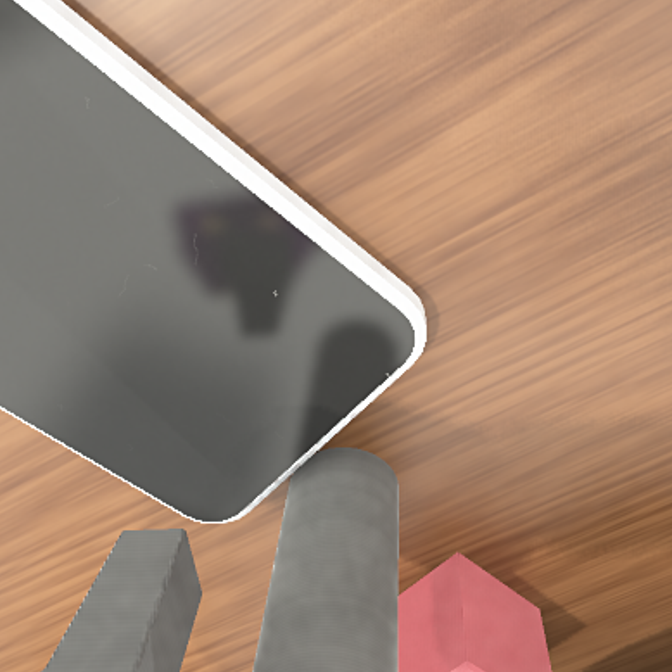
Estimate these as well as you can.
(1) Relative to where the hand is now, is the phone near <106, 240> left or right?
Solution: Left, no doubt.
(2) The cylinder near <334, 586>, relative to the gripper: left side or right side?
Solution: From what I can see, left.
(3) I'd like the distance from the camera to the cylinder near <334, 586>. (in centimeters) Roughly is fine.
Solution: The camera is 12 centimetres from the cylinder near <334, 586>.
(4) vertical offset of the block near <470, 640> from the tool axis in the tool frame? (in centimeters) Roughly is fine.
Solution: Target offset 5 centimetres down.
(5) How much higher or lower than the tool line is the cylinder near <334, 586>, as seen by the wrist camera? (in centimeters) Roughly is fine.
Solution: 2 centimetres down relative to the gripper axis.
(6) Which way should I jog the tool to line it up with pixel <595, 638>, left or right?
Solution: Right, judging by the image.
